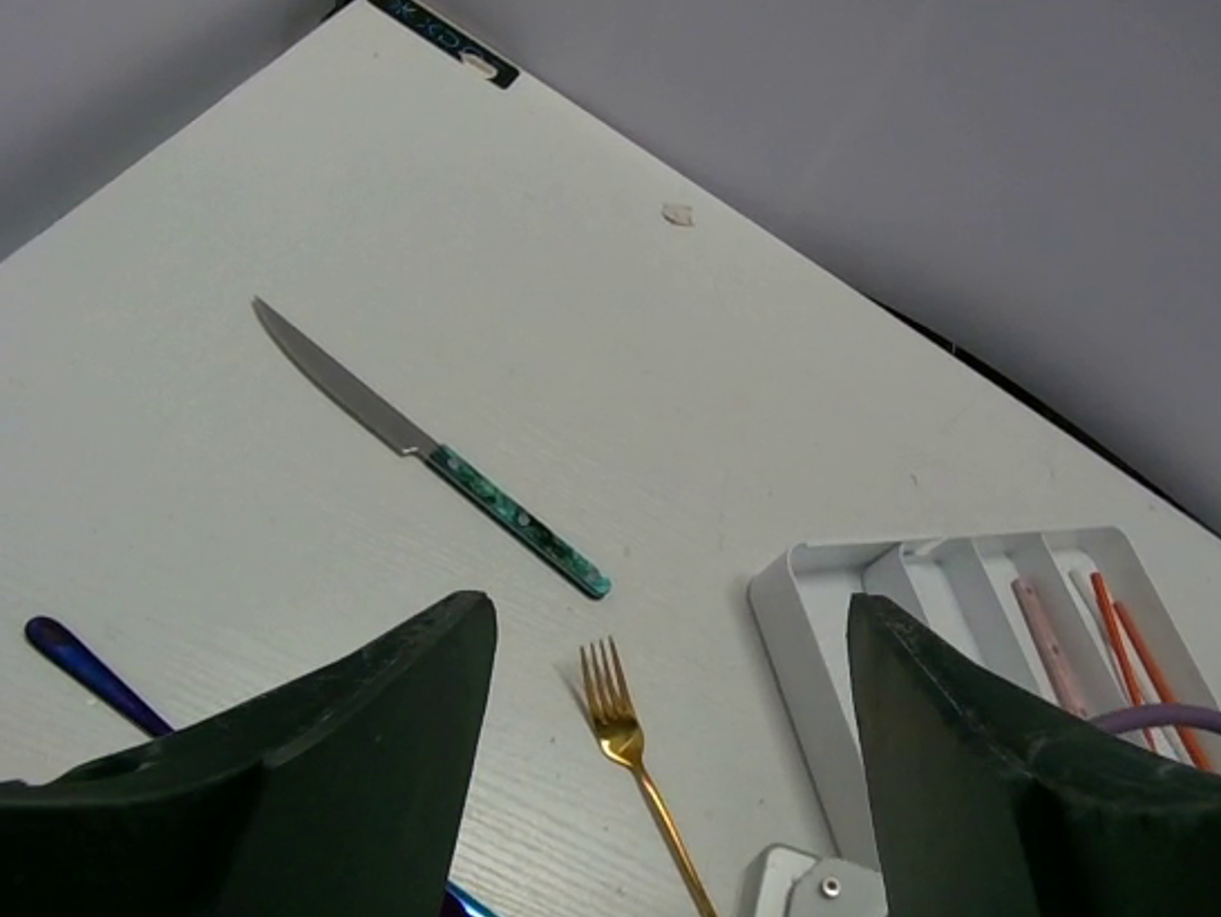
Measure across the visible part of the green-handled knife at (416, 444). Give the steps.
Physical span ≈ 22.5 cm
Endpoints: (259, 321), (607, 593)
Span in pixels = √((607 - 259)² + (593 - 321)²) = 442 px
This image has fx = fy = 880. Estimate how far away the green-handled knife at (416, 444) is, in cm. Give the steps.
Depth = focal length · physical span / span in pixels = 880 · 22.5 / 442 = 44.8 cm
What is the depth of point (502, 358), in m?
0.512
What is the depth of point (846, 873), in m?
0.256
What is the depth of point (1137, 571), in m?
0.682
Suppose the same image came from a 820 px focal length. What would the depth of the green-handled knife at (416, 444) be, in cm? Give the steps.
Depth = focal length · physical span / span in pixels = 820 · 22.5 / 442 = 41.7 cm
